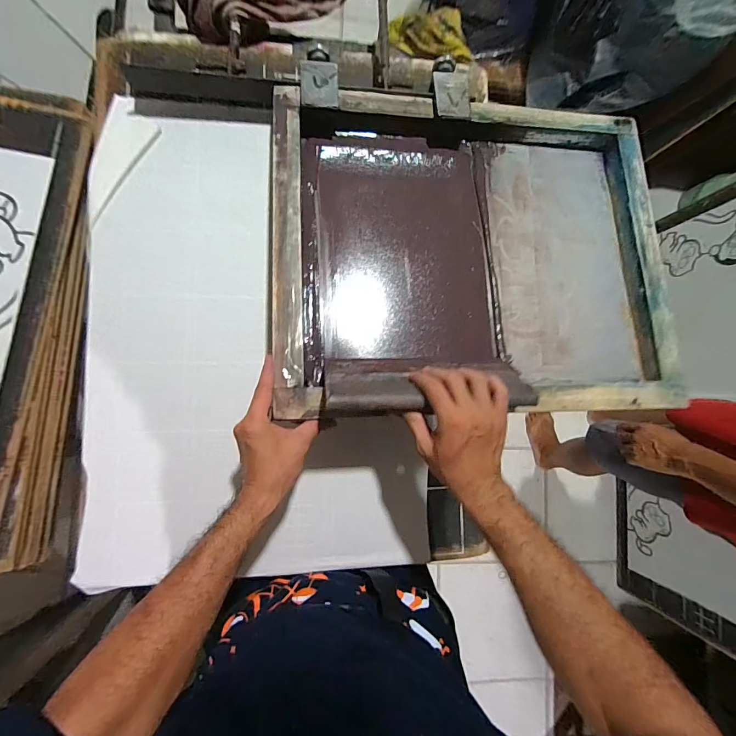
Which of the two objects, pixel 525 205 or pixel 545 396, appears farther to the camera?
pixel 525 205

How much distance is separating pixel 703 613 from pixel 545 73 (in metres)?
1.70

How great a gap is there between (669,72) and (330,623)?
163.5 cm

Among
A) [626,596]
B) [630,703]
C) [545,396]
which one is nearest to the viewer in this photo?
[630,703]

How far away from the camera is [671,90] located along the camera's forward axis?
1.17 m

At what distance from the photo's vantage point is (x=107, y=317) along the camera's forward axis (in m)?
0.54

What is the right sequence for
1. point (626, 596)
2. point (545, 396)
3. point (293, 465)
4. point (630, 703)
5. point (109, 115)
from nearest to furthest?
point (630, 703) < point (293, 465) < point (545, 396) < point (109, 115) < point (626, 596)

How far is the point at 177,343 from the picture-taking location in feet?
1.81

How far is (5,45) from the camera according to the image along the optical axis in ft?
3.23

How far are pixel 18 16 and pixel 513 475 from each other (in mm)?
1993

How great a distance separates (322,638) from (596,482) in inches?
53.29

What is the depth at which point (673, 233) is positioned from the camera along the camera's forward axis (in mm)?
1213

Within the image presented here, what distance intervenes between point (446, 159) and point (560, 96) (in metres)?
0.92

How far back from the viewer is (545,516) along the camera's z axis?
4.543 ft

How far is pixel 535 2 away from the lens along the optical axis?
1.12 metres

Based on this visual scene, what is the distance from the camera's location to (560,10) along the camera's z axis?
3.422 ft

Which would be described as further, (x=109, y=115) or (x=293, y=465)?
(x=109, y=115)

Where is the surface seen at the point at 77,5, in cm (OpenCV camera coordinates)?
(-88.3, -110.2, 114.8)

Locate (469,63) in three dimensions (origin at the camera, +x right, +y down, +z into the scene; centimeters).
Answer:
(17.3, -51.8, 64.3)

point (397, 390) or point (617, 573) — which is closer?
point (397, 390)

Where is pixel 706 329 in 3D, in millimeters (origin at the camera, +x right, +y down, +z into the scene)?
(1038, -117, 1161)

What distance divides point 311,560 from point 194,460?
0.23 metres

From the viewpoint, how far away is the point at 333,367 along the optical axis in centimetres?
46.3
